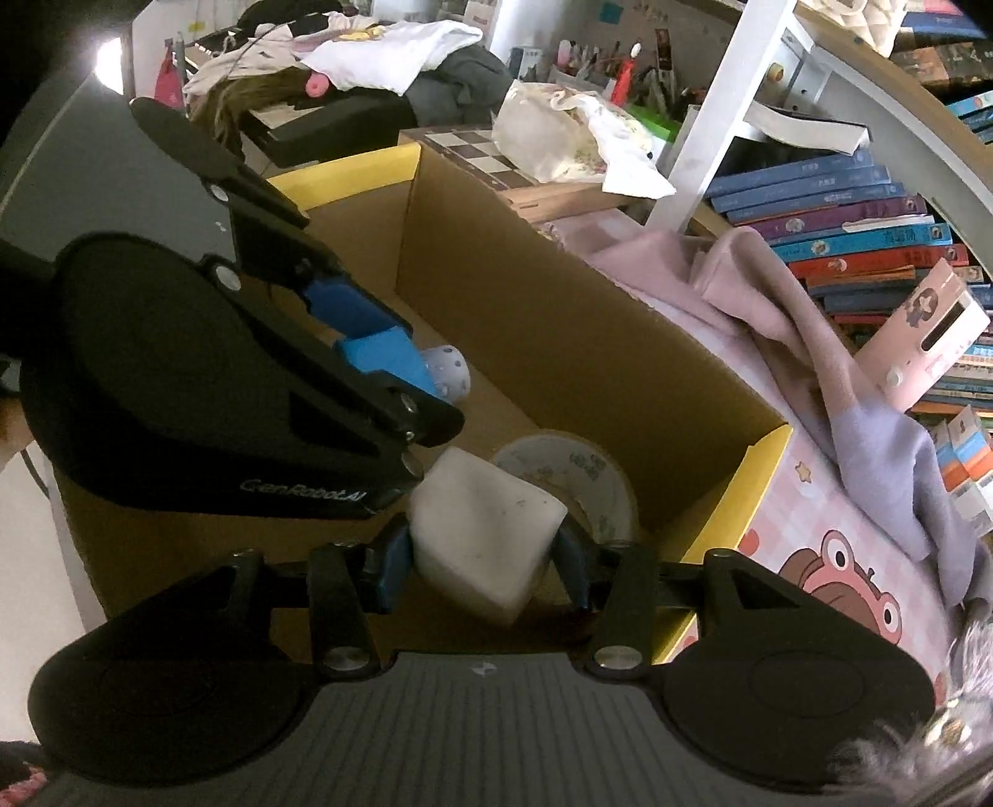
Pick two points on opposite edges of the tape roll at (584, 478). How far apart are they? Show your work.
Actual size: about 6.9 cm
Opposite edges: (522, 436), (639, 525)
Size in pixels = sqrt((639 - 522)^2 + (525 - 436)^2) = 147 px
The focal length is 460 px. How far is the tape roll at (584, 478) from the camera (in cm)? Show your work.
Distance = focal length * actual size / size in pixels = 460 * 6.9 / 147 = 21.6 cm
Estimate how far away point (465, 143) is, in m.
0.396
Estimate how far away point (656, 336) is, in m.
0.184
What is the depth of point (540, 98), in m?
0.319
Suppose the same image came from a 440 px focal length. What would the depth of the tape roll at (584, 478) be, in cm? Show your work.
Distance = focal length * actual size / size in pixels = 440 * 6.9 / 147 = 20.7 cm
